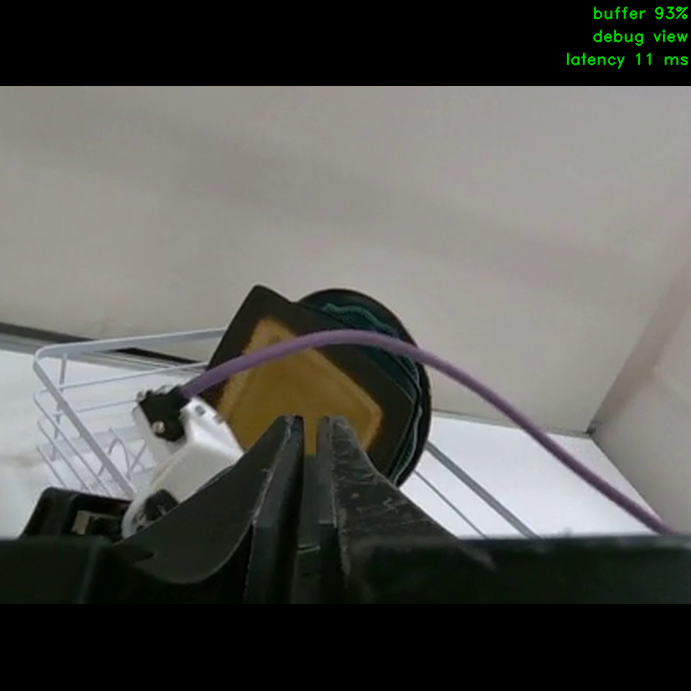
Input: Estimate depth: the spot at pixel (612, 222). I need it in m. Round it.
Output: 0.92 metres
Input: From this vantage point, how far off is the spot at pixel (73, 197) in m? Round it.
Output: 0.67 metres
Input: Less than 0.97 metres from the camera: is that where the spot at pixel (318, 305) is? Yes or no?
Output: yes
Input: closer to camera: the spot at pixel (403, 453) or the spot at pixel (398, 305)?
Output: the spot at pixel (403, 453)
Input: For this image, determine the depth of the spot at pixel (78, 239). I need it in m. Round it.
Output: 0.70 metres
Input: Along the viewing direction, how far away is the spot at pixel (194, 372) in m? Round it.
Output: 0.80 metres
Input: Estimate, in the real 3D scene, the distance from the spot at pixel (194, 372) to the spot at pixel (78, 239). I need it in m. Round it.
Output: 0.20 metres
